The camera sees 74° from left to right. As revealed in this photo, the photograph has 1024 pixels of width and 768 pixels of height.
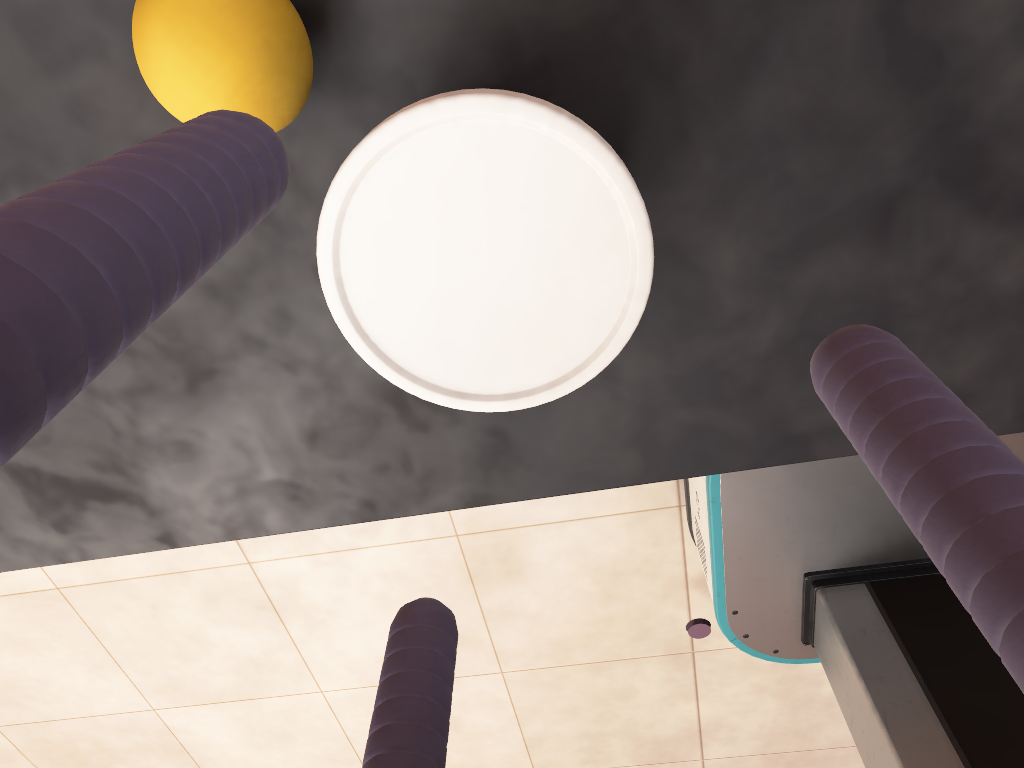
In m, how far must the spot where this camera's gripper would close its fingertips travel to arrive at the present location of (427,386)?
0.096

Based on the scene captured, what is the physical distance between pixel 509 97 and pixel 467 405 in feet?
0.331

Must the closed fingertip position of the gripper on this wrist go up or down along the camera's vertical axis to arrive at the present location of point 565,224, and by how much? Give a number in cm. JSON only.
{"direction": "up", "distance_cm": 5.1}

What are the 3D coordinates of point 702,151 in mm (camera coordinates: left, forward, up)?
(-74, 261, 90)

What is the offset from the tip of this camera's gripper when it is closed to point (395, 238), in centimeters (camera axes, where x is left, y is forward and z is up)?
(3.5, 6.5, 4.8)

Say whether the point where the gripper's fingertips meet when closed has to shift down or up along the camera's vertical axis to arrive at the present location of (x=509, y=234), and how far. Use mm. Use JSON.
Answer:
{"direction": "up", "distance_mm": 49}

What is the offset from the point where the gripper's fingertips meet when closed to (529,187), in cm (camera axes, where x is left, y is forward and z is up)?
(-0.5, 5.6, 6.1)

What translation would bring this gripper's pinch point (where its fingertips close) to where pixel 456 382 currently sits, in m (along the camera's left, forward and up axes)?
(0.019, 0.092, 0.004)

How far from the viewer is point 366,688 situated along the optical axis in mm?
1464

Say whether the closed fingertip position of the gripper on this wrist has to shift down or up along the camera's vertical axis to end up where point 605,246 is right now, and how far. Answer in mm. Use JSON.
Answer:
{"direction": "up", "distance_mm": 45}

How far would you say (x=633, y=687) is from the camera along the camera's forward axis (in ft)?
4.738

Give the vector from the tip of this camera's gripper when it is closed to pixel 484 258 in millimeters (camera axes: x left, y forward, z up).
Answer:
(8, 68, 42)

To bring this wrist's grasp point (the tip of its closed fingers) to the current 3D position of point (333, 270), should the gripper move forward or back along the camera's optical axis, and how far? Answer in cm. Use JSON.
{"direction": "forward", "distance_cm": 6.9}

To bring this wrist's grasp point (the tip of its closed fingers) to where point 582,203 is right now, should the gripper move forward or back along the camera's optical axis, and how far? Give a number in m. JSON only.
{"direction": "forward", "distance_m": 0.058}

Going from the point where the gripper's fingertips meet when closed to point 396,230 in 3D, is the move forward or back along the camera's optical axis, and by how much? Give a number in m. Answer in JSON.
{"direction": "forward", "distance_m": 0.064}

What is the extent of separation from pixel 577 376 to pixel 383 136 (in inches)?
3.81

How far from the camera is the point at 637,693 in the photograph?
1.455 meters

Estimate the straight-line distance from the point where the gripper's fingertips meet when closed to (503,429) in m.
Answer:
0.193

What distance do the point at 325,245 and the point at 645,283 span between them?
0.099 meters

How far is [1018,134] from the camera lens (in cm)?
25.6
